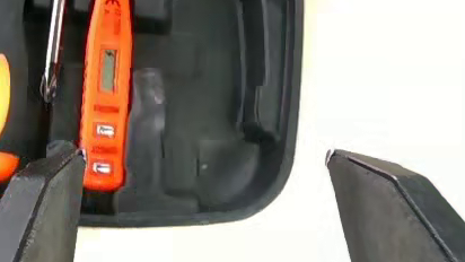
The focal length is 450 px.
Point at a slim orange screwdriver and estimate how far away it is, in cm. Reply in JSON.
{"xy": [108, 52], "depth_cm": 16.7}
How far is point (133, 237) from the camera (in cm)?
18.0
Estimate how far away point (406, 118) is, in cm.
21.5
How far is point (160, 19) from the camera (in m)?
0.180
